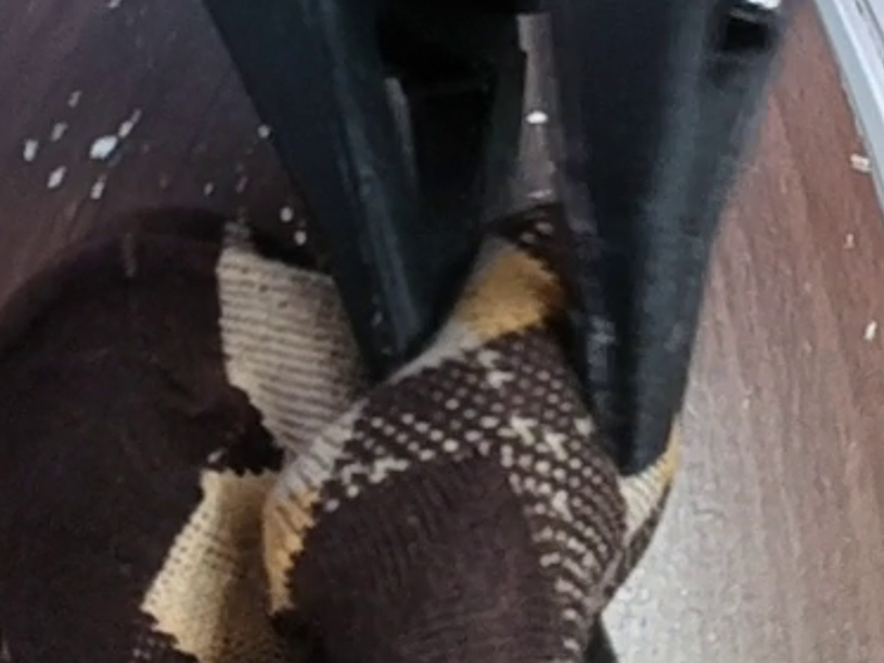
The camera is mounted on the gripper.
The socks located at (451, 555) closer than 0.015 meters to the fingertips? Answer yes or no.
No.
